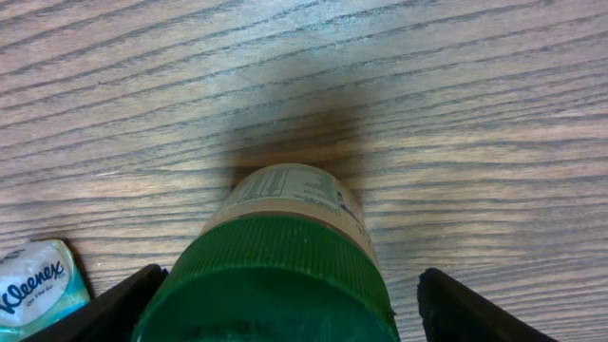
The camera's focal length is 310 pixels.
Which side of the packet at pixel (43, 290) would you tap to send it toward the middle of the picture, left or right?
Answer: left
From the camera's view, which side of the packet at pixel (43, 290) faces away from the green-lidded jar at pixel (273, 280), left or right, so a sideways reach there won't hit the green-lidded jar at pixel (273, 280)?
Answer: left
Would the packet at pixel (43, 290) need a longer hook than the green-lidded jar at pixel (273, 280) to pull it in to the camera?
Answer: yes
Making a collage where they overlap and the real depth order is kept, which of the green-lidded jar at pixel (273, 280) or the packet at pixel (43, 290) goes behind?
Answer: the packet
